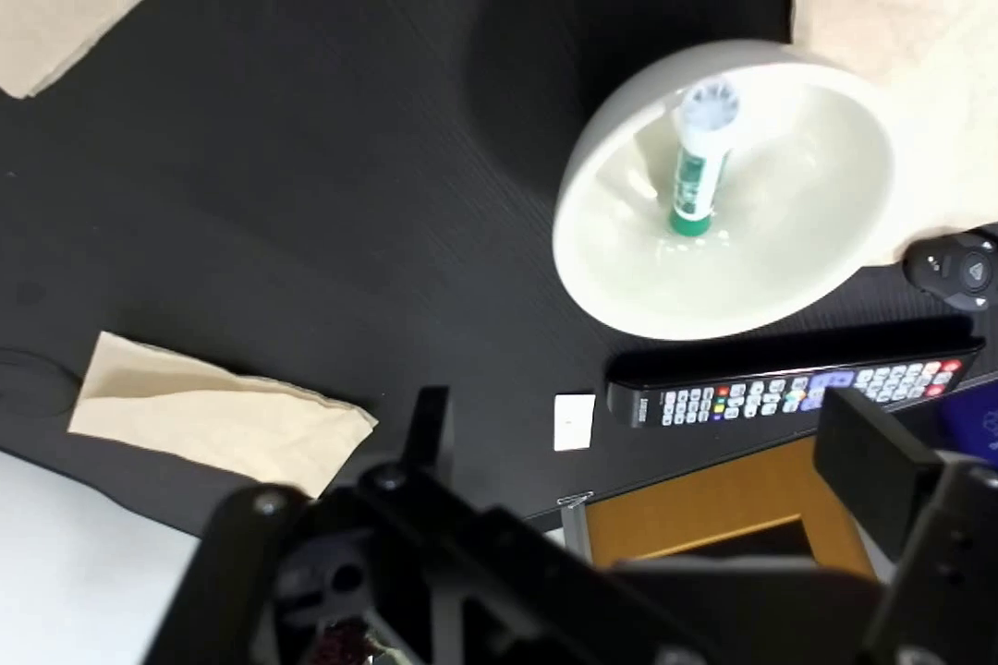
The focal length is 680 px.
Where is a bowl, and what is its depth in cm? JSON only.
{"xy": [674, 287], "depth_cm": 29.8}
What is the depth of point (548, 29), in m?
0.249
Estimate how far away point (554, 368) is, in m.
0.411
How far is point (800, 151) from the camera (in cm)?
26.8
